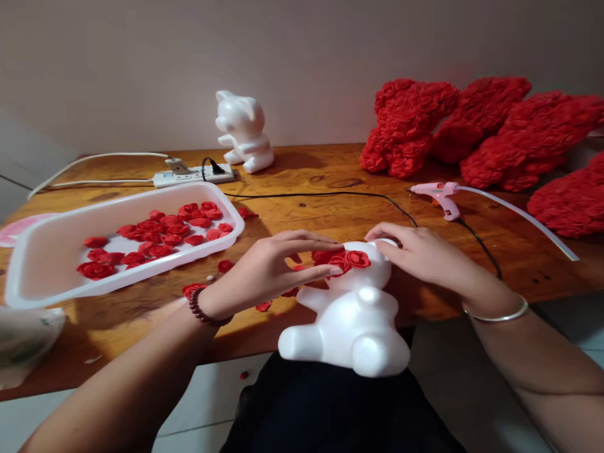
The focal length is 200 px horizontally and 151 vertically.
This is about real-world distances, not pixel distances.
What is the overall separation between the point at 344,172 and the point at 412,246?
393 millimetres

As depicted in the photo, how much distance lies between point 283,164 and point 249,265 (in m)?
0.469

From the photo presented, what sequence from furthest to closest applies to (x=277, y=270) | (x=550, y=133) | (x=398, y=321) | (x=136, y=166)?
(x=136, y=166) > (x=550, y=133) > (x=398, y=321) > (x=277, y=270)

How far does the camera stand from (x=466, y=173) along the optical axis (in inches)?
18.36

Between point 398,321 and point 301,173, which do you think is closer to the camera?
point 398,321

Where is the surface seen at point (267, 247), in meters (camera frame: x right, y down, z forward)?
(-0.033, 0.028, 0.201)

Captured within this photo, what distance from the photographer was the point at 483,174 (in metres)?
0.432

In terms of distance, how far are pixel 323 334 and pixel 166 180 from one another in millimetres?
521

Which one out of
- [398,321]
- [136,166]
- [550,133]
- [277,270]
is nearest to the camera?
[277,270]

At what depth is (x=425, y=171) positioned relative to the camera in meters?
0.515

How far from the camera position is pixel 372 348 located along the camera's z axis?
154 mm

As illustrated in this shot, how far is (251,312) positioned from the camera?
293mm

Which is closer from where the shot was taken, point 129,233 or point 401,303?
point 401,303

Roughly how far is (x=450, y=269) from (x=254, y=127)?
508 mm

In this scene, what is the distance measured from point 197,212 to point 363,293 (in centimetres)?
37.2

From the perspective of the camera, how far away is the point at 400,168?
47.4cm

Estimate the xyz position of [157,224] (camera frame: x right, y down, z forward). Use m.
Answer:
(-0.262, -0.004, 0.395)

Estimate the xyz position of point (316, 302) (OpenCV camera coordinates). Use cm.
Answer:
(1.9, 12.3, 23.8)

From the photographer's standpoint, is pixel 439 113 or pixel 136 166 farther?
pixel 136 166

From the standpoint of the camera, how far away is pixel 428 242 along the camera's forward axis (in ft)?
0.688

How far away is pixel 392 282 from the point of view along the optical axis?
1.045 feet

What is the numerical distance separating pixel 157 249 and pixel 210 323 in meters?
0.247

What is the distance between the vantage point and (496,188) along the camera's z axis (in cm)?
46.8
